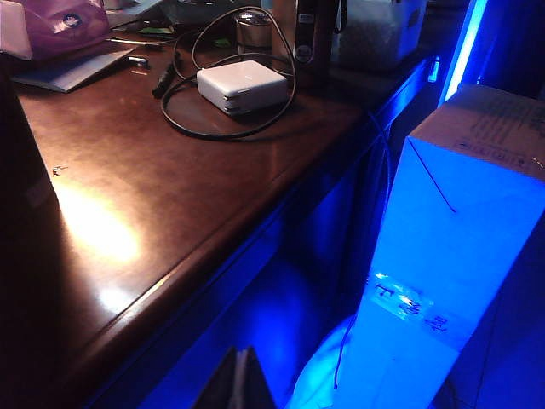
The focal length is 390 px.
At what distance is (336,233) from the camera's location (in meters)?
0.86

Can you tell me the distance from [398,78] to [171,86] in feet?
0.97

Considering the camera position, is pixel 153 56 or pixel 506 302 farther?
pixel 506 302

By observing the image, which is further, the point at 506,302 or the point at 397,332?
the point at 506,302

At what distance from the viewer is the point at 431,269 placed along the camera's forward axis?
1.221ft

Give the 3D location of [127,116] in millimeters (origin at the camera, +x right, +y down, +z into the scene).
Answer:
(-158, -91, 409)

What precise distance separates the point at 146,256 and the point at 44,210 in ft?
0.31

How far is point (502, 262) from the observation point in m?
0.32

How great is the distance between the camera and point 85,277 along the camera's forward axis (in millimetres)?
236

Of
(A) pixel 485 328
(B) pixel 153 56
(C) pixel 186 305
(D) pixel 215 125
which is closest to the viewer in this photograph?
(C) pixel 186 305

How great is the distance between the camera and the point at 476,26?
57.7 centimetres

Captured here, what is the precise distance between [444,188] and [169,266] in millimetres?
230

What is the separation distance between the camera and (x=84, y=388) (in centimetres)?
18.7

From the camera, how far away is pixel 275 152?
0.36 m

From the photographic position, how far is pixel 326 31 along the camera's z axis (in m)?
0.44

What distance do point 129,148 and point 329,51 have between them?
0.26 meters

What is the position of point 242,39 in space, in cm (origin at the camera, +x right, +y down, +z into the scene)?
(-4.5, -21.2, 50.4)

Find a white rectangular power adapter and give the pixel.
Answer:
(241, 85)
